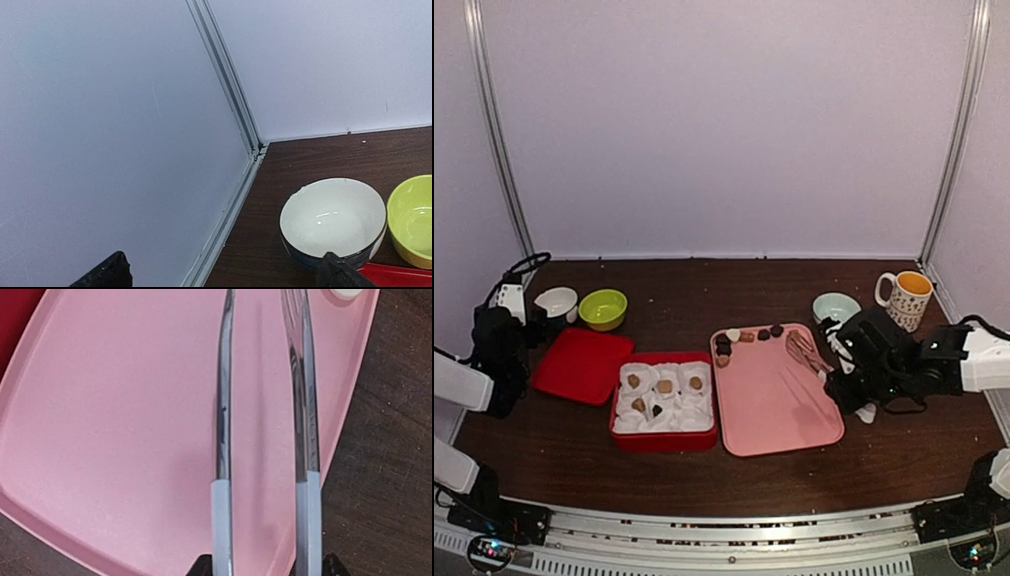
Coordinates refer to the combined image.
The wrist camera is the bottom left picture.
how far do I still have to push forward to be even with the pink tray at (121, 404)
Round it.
11 cm
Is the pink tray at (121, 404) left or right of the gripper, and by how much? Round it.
9 cm to the left
